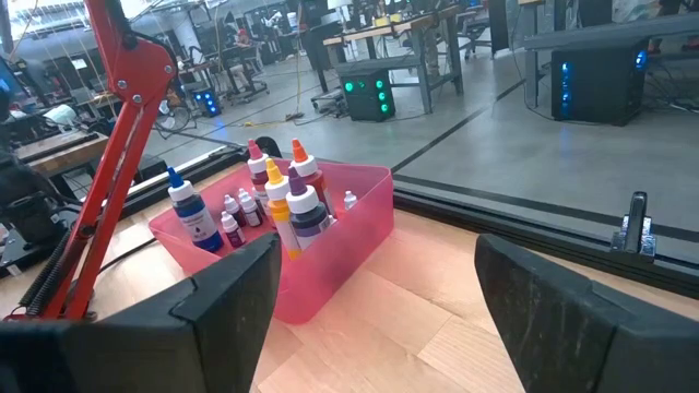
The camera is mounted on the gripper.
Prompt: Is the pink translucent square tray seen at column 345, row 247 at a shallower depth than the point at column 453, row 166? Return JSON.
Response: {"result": true}

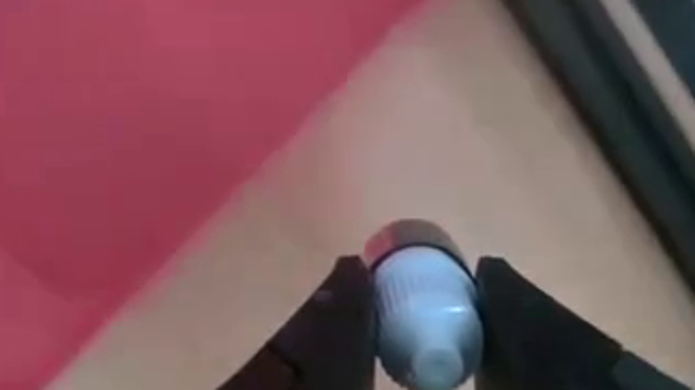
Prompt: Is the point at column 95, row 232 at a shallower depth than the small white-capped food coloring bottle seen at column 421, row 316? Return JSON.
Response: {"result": false}

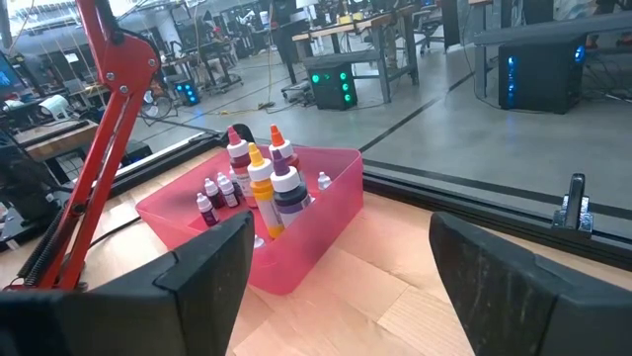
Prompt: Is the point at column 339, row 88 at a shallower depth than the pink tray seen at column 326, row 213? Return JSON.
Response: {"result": false}

